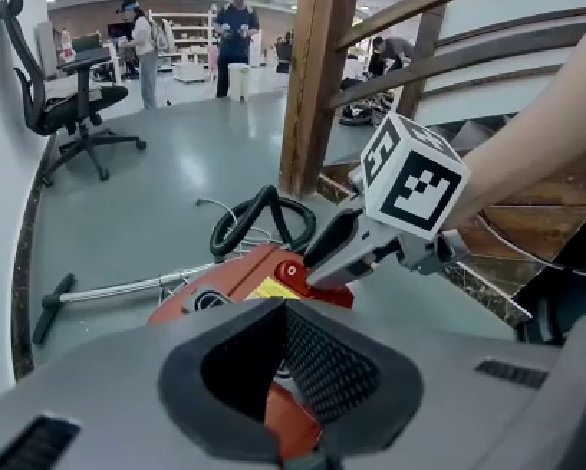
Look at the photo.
1. What is the distance between the camera and the vacuum at (242, 282)? (Unit: cm) Roughly is fine. Leave out the unit.
25
2. Could you work out the distance between the vacuum at (242, 282) and pixel (210, 5)? (Unit: cm) Roughly is fine. Leave out the unit.
751
3. Quick one: pixel (335, 20) nearer the lens than pixel (371, 72)?
Yep.
4. Using depth, how far is pixel (371, 72) from pixel (144, 145)? (Unit: cm) Roughly is fine. Leave out the unit.
396
5. Which lies at a shorter distance from the camera: pixel (132, 278) or pixel (210, 5)?
pixel (132, 278)
6. What distance is pixel (385, 220) from the camera at? (Unit: cm) Roughly is fine. Leave out the unit.
16
7. Could you tell me how far apart pixel (298, 125) and pixel (335, 20) really are? (Unit: cm) Roughly is fine. Leave out the unit.
43
8. How far is pixel (132, 278) to pixel (385, 220)? (Unit: cm) Roughly is fine. Leave out the unit.
81
